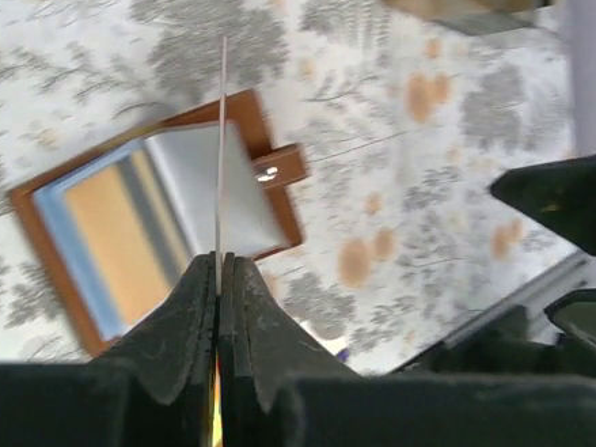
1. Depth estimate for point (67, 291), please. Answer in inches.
11.8 in
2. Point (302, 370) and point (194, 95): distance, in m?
0.308 m
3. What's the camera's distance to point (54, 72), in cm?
29.5 cm
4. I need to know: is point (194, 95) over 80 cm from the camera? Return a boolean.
False
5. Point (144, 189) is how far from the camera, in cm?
32.7 cm
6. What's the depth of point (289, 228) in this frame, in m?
0.363 m
